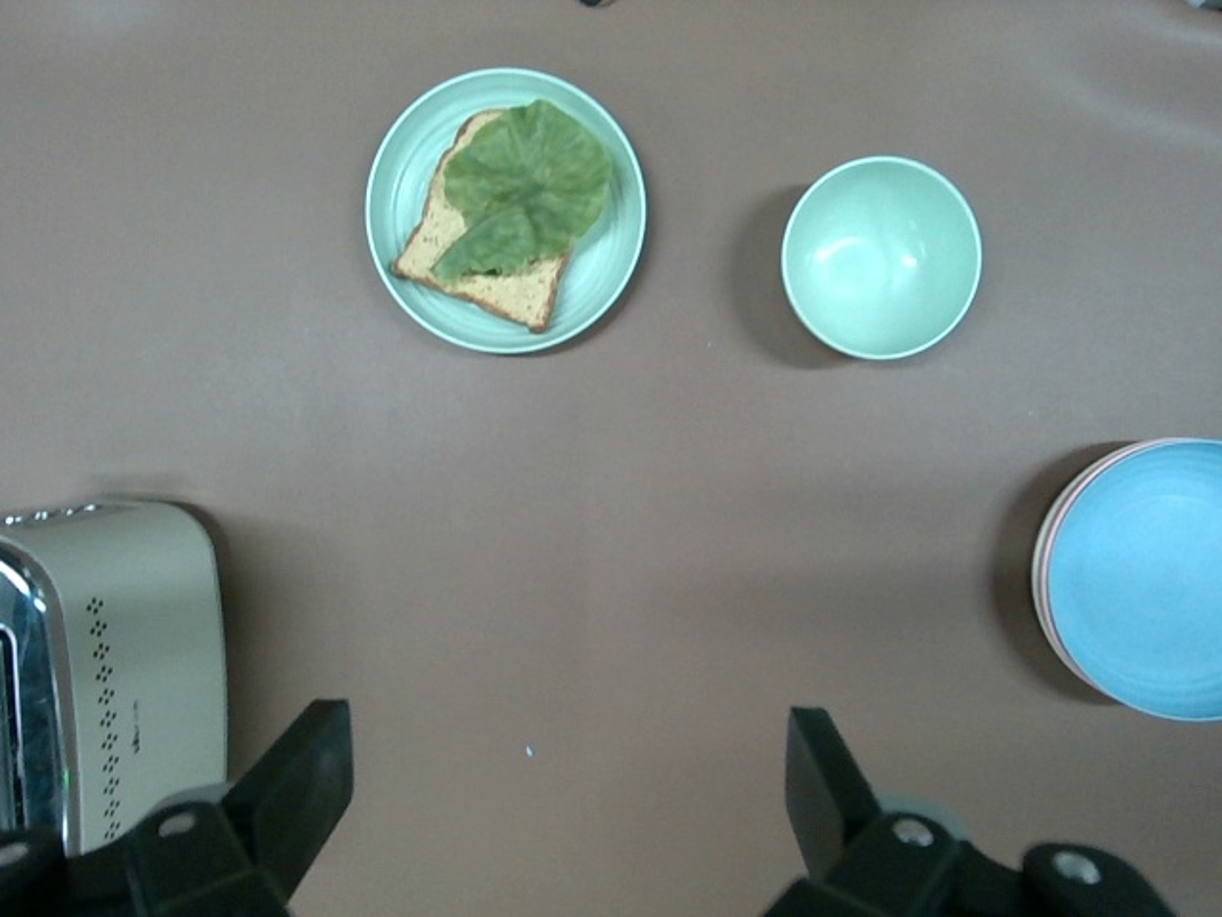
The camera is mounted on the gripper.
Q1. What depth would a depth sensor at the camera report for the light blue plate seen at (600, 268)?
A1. 21.2 in

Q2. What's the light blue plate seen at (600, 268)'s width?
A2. 7.8 in

